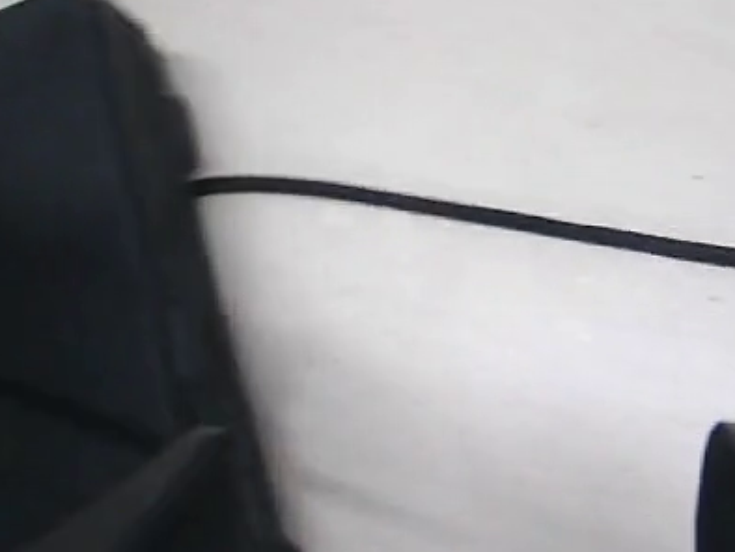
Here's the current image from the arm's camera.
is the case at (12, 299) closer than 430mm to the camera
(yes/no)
Yes

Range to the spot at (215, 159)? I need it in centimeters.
36.8cm

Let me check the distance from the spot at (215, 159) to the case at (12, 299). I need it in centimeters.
9.6cm

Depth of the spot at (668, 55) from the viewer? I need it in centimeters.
32.8cm

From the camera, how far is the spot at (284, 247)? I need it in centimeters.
35.4cm

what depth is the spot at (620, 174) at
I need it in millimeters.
325mm

